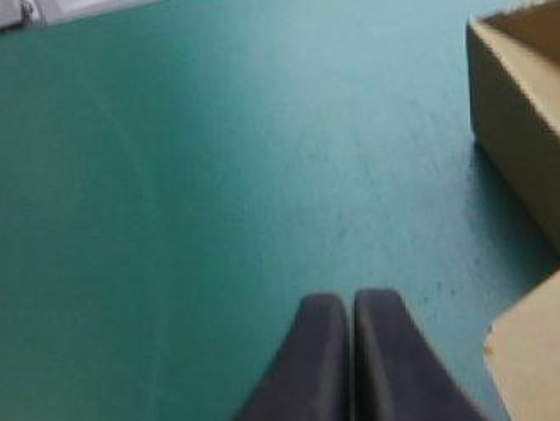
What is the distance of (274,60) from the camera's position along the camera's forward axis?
64.6cm

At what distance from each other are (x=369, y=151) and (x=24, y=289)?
229mm

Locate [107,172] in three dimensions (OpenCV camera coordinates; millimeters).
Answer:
(-116, -27, 580)

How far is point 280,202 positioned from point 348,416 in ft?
1.433

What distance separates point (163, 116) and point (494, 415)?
1.060 feet

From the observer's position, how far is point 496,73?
46.1cm

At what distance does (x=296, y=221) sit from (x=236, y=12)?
0.837 ft

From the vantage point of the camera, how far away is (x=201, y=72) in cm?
64.8

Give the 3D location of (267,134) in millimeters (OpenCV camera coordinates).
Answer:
(-9, -53, 584)

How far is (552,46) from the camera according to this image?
0.507 meters

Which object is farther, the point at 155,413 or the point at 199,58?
the point at 199,58

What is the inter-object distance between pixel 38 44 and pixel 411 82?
318mm

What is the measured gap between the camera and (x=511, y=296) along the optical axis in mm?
455

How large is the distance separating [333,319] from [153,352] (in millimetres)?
376

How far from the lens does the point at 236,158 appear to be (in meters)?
0.571

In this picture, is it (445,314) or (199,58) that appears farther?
(199,58)

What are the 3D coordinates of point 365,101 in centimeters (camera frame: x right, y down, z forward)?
(6.1, -7.9, 59.5)

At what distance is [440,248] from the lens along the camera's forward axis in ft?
1.595

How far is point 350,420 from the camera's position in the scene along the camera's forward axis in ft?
0.334

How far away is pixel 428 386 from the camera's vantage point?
0.090 metres
